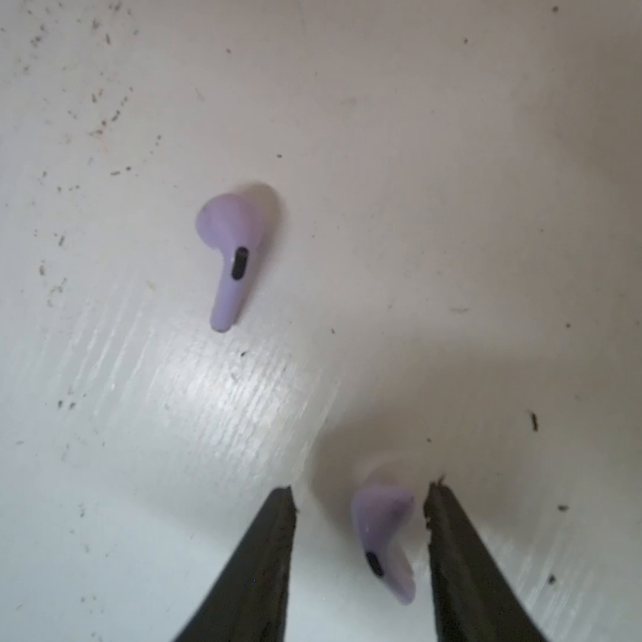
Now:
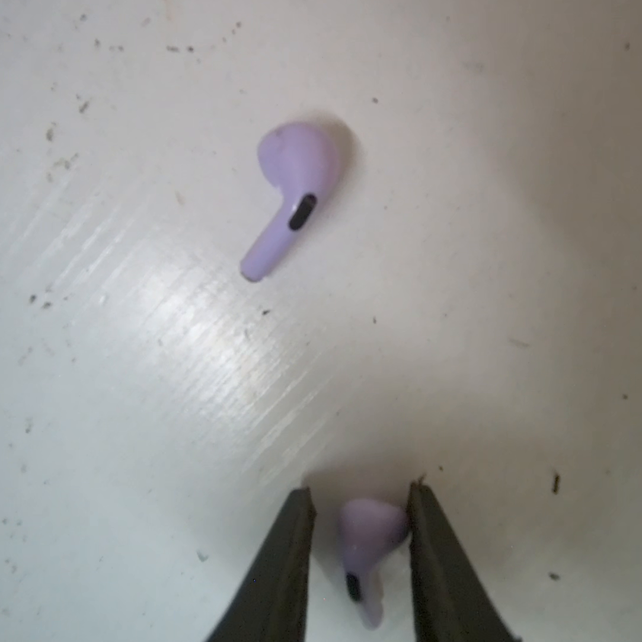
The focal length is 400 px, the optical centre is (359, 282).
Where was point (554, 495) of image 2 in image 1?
[536, 432]
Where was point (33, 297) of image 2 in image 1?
[60, 402]
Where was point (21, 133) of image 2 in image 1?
[20, 276]
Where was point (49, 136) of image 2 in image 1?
[41, 271]
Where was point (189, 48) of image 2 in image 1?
[127, 168]
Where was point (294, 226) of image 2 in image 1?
[237, 276]
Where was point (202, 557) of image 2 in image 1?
hidden
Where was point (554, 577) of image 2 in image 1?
[563, 508]
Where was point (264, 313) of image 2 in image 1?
[243, 355]
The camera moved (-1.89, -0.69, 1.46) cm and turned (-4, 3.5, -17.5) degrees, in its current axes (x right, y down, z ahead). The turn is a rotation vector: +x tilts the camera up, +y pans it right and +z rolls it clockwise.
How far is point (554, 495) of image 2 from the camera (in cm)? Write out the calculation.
Same point in image 1: (536, 432)
Lens distortion: small, but non-square pixels can throw off triangulation
Estimated depth ~ 9.8 cm
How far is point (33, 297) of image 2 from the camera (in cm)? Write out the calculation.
Same point in image 1: (60, 402)
Lens distortion: small, but non-square pixels can throw off triangulation
Estimated depth ~ 8.9 cm
